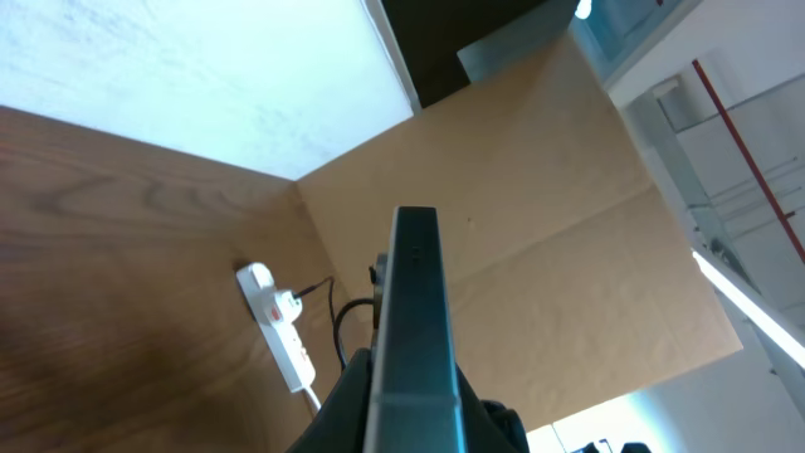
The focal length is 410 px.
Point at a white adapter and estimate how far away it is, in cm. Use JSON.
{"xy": [274, 306], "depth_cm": 60.4}
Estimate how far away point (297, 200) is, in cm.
102.1
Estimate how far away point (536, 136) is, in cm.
95.2
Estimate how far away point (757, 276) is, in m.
2.624
